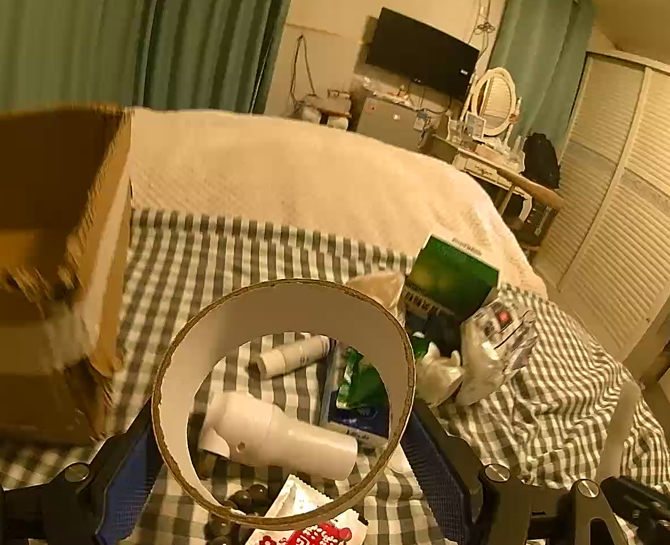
[request] is the spot at pixel (17, 355) behind the spot at pixel (164, 63) depth-wise
Reply YES or NO.
[reply] NO
[request] is the spot at pixel (578, 318) behind the spot at pixel (328, 436) depth-wise
Reply YES or NO.
[reply] YES
[request] is the spot at pixel (541, 66) behind the spot at pixel (156, 295) depth-wise
Reply YES or NO.
[reply] YES
[request] Estimate the true distance between the spot at pixel (578, 318) and the spot at pixel (17, 355). Answer in metres.
[reply] 2.6 m
[request] Along the viewing direction, how far away is the spot at pixel (498, 147)? Answer in metres.
[reply] 2.1 m
